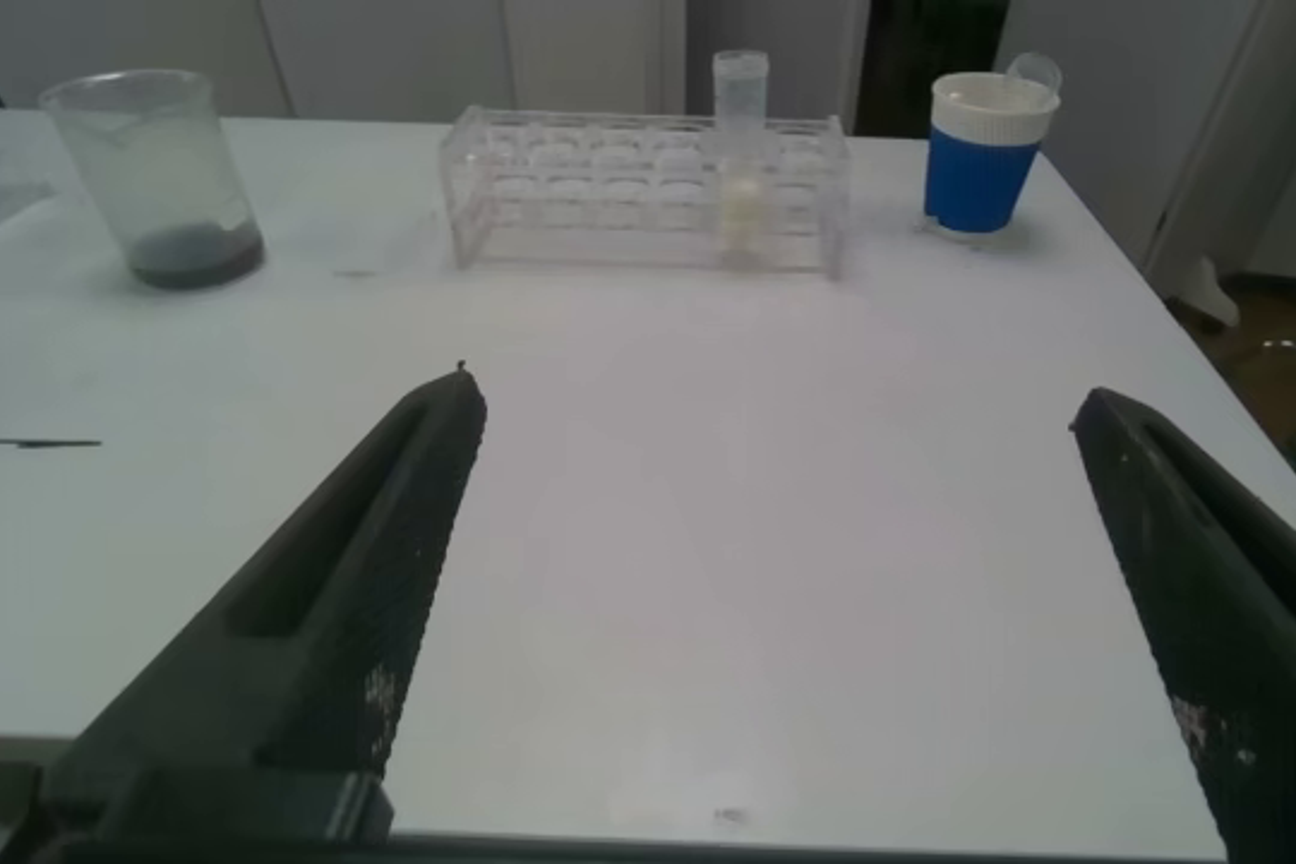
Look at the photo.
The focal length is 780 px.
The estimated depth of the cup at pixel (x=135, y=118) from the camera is 39.3 cm.
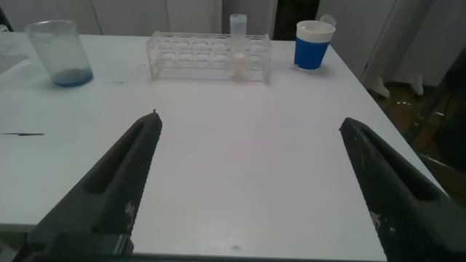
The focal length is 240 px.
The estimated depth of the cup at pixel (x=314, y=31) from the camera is 50.5 cm.
